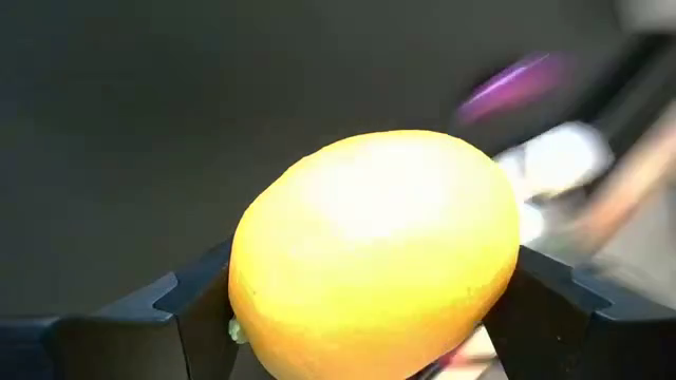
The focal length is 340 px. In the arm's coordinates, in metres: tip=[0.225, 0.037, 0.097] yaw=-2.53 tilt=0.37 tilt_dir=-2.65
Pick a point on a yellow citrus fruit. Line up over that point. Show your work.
Yellow citrus fruit: at (372, 253)
Going straight down, the gripper lands at: (369, 249)
Error right in the image ≈ -0.018 m
Error up in the image ≈ 0.023 m
Image right, in the arm's axes = (cos(yaw), sin(yaw)) = (cos(-2.53), sin(-2.53)) = (-0.819, -0.574)
Image up, in the arm's axes = (-sin(yaw), cos(yaw)) = (0.574, -0.819)
Move = error right · image right + error up · image up = -0.018 · (-0.819, -0.574) + 0.023 · (0.574, -0.819) = (0.028, -0.009) m
New position = tip + move = (0.225, 0.037) + (0.028, -0.009) = (0.253, 0.028) m
Distance to move = √(0.028² + (-0.009)²) = 0.029 m
Lined up already (within 0.02 m)? 0.029 ≥ 0.02, so no
